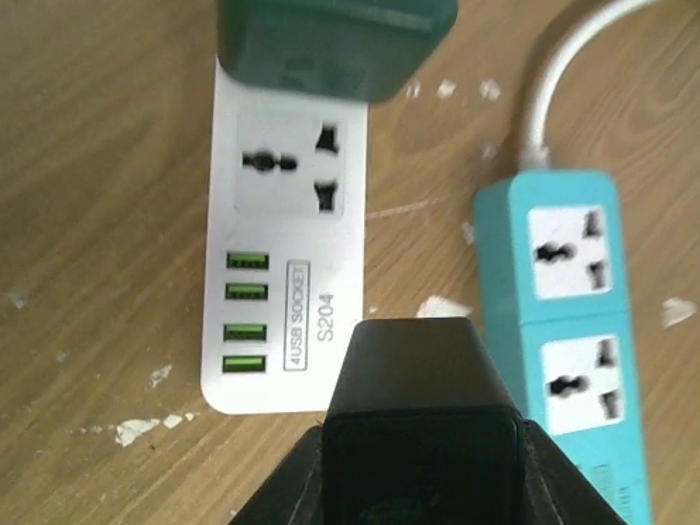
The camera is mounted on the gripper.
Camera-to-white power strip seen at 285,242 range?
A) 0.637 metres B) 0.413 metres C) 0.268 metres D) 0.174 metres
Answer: D) 0.174 metres
